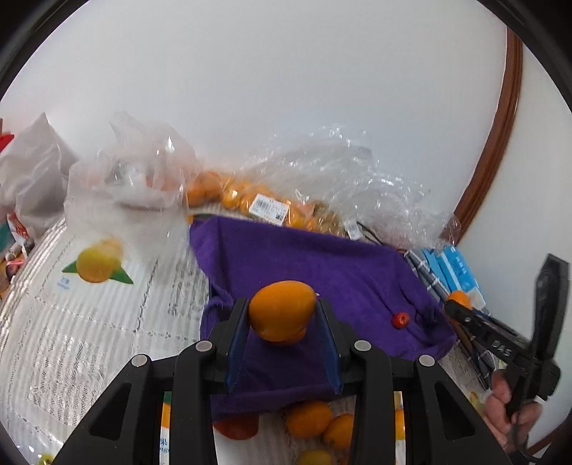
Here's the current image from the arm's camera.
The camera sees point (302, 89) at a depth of three hundred twenty-nine millimetres.
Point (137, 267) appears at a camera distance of one hundred ninety-five millimetres.
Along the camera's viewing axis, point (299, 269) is two hundred eighty-six millimetres out.
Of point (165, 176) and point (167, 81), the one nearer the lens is point (165, 176).
